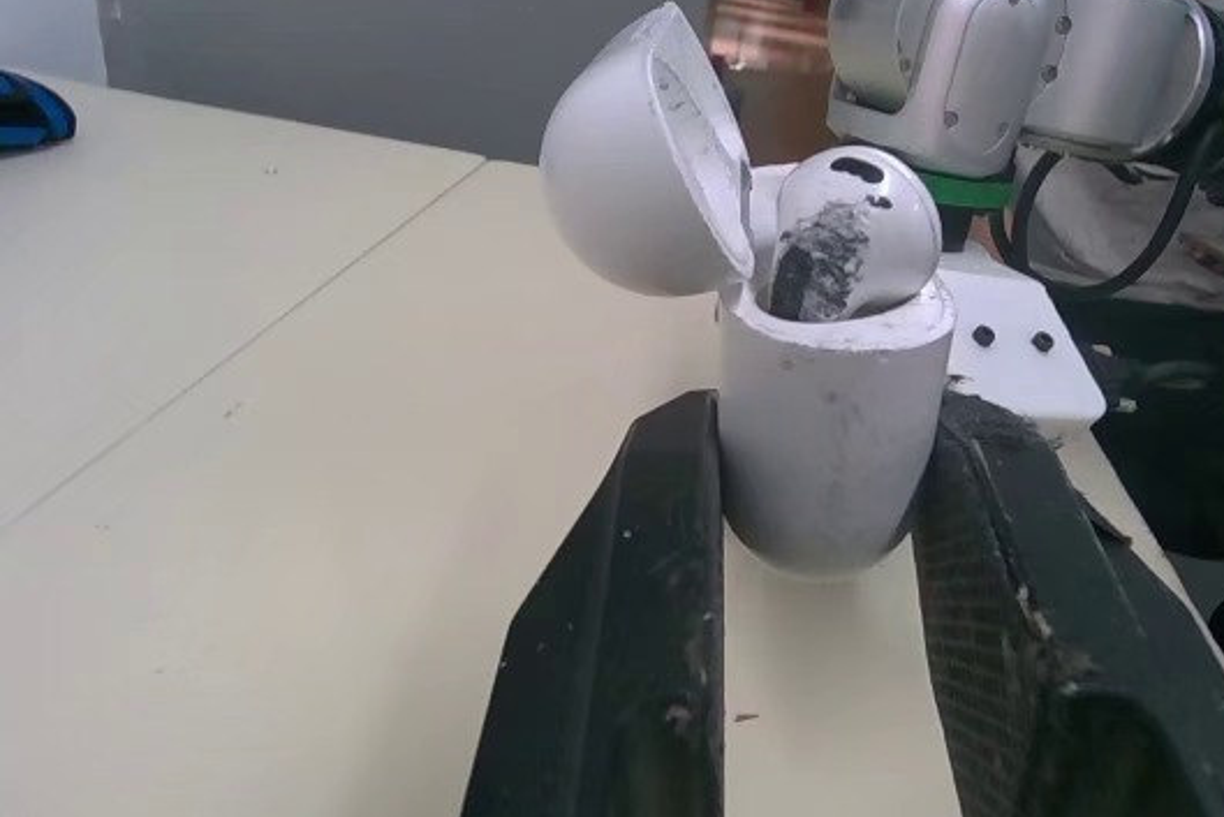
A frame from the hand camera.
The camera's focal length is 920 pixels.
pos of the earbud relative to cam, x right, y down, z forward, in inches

[0.4, -0.4, 3.1]

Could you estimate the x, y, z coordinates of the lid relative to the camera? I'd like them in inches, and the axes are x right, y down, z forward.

[-0.3, -0.5, 2.9]

